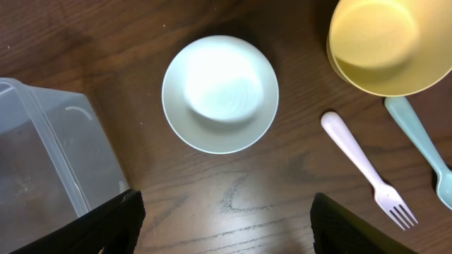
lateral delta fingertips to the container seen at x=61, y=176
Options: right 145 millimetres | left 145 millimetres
left 145 millimetres
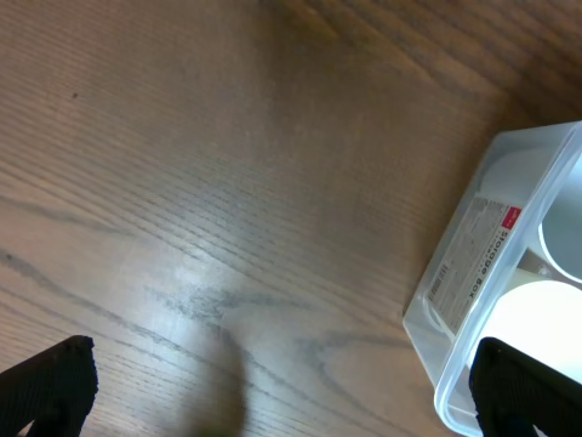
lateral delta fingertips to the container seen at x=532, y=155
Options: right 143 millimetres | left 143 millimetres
right 143 millimetres
